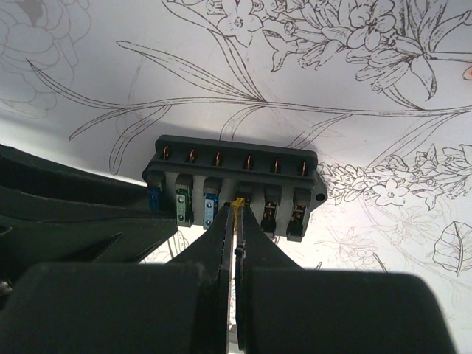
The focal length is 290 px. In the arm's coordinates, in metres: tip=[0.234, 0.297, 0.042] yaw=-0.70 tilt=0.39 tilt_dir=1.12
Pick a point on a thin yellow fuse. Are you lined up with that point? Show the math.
Thin yellow fuse: at (238, 203)
Where the gripper would land: (230, 200)
Error right in the picture ≈ 0.005 m
Error up in the picture ≈ 0.005 m
Picture right, in the arm's axes = (cos(yaw), sin(yaw)) = (cos(-0.70), sin(-0.70)) = (0.765, -0.644)
Picture up, in the arm's axes = (-sin(yaw), cos(yaw)) = (0.644, 0.765)
Move = error right × picture right + error up × picture up = 0.005 × (0.765, -0.644) + 0.005 × (0.644, 0.765) = (0.007, 0.001) m
New position = tip + move = (0.234, 0.297) + (0.007, 0.001) = (0.241, 0.298) m
Length of the move = √(0.007² + 0.001²) = 0.007 m
Lined up (within 0.02 m)? 0.007 < 0.02, so yes
